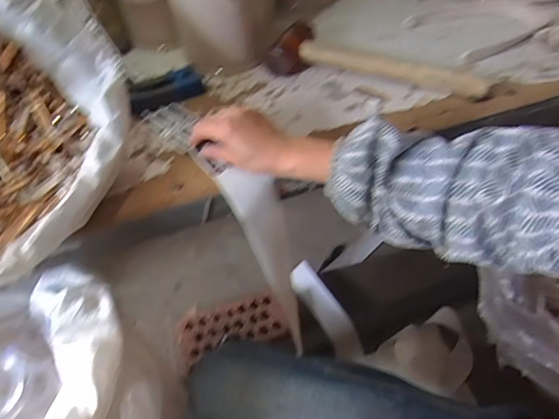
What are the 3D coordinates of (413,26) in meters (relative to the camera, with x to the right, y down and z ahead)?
(0.216, -0.296, 0.687)

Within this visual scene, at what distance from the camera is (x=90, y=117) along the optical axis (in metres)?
0.474

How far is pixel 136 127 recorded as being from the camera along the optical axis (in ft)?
1.782

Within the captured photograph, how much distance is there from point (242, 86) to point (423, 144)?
311 mm

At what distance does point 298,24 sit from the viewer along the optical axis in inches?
24.50

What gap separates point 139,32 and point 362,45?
369 millimetres

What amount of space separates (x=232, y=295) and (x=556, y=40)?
95.0 centimetres

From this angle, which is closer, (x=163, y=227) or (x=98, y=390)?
(x=98, y=390)

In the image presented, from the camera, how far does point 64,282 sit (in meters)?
0.457

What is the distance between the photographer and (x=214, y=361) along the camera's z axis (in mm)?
479

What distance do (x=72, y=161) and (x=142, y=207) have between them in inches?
3.50

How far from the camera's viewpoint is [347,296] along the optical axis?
0.981 metres

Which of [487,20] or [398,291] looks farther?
[398,291]

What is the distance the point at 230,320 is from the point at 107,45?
588 millimetres

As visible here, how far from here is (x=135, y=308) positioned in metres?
1.132

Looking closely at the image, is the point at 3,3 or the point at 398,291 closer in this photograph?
the point at 3,3

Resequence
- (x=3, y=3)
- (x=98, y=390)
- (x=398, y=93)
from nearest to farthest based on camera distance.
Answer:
(x=98, y=390)
(x=3, y=3)
(x=398, y=93)

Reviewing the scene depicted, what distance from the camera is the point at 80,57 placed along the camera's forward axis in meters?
0.444

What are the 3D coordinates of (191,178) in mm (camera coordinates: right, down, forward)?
(-100, -35, 465)

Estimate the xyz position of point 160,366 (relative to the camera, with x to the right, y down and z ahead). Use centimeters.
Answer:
(-28.1, 37.0, 96.6)

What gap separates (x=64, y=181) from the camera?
42.3 centimetres

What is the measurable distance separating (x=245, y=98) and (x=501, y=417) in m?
0.478

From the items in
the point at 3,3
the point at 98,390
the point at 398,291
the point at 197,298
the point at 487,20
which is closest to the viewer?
the point at 98,390
